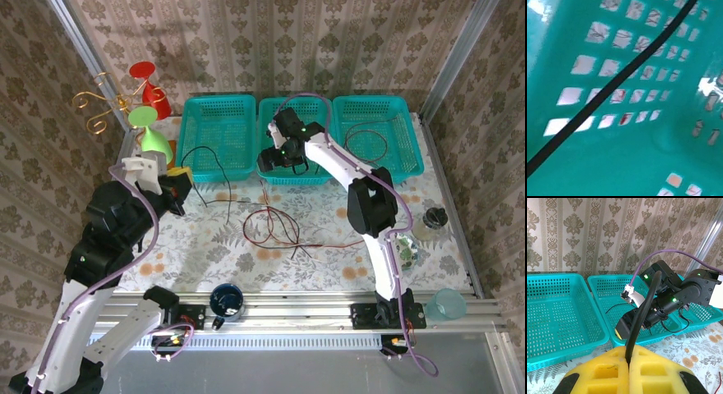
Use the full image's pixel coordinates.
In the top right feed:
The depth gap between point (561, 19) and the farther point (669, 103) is 0.086 m.
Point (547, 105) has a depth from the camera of 0.101 m.
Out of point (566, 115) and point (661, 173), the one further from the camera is point (661, 173).
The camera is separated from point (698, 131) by 0.181 m.
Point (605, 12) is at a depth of 0.100 m.
